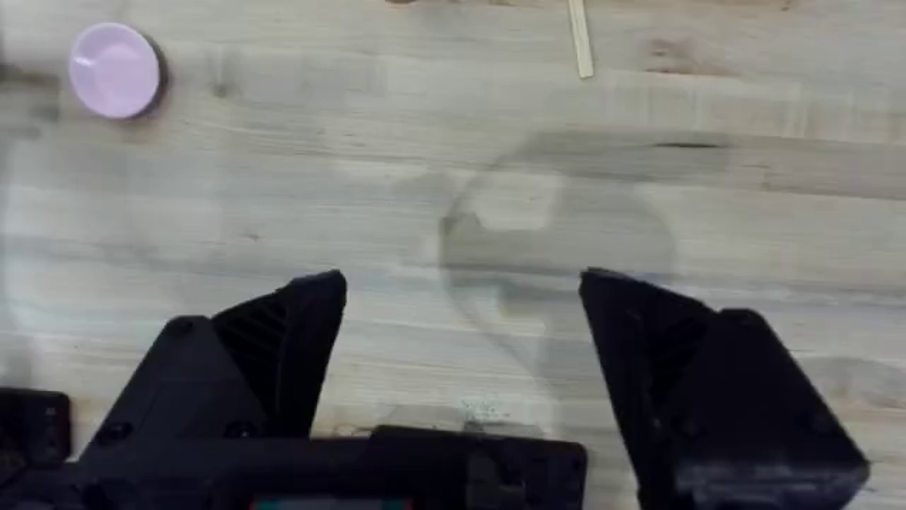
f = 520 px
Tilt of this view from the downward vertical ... 10°
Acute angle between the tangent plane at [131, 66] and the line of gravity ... 85°
